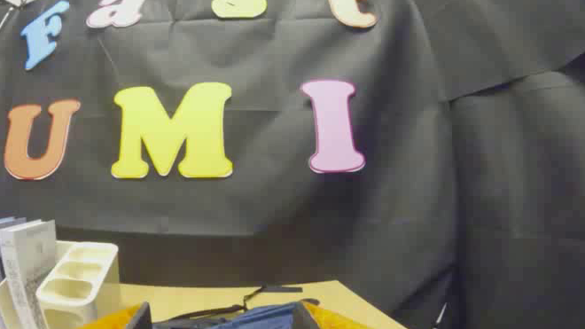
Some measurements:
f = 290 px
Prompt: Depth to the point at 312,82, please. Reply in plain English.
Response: The point at 312,82 is at a depth of 884 millimeters.

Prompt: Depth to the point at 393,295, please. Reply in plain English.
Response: The point at 393,295 is at a depth of 859 millimeters.

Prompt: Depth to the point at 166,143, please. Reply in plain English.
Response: The point at 166,143 is at a depth of 782 millimeters.

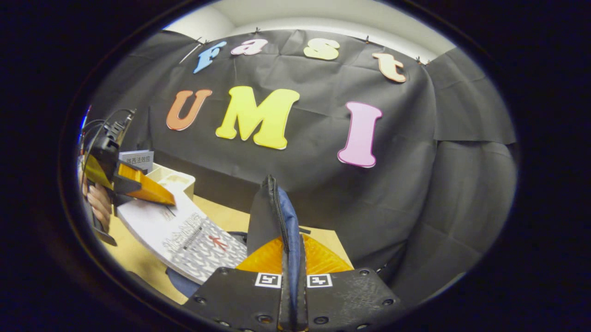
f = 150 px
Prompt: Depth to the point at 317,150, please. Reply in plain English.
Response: The point at 317,150 is at a depth of 618 millimeters.

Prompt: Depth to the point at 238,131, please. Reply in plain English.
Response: The point at 238,131 is at a depth of 651 millimeters.

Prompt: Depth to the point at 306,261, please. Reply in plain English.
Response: The point at 306,261 is at a depth of 88 millimeters.

